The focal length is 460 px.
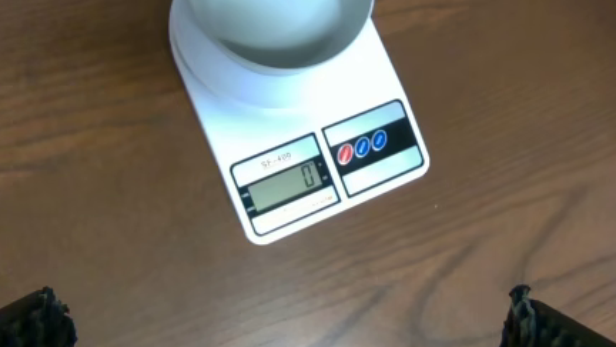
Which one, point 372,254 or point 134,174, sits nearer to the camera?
point 134,174

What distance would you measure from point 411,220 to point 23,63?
317 mm

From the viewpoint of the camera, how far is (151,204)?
1.098 feet

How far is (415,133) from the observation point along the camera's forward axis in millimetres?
361

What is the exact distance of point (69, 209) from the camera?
0.324 metres

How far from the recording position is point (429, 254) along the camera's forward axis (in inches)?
14.54

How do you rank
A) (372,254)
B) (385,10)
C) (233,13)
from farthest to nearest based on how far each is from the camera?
(385,10), (372,254), (233,13)

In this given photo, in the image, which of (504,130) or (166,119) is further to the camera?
(504,130)

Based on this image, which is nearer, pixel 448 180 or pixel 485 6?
pixel 448 180

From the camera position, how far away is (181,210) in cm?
33.8

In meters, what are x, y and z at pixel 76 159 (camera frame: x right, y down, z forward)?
(-0.168, -0.010, 0.329)

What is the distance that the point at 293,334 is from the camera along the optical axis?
0.342 m

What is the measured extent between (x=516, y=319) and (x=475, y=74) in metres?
0.336

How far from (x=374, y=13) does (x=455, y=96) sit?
97mm

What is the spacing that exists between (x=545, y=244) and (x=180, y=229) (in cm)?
29.4

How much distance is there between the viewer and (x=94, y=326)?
1.042ft

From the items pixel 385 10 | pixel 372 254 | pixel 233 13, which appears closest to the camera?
pixel 233 13

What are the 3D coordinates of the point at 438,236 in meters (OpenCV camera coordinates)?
(0.103, 0.049, 0.373)

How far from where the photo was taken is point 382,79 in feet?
1.172

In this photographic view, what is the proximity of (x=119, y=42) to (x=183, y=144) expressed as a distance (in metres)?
0.094

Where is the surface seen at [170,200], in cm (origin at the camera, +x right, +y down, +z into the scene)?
(-10.1, 2.0, 33.8)

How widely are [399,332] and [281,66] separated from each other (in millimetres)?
216

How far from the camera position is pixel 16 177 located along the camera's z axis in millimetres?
320
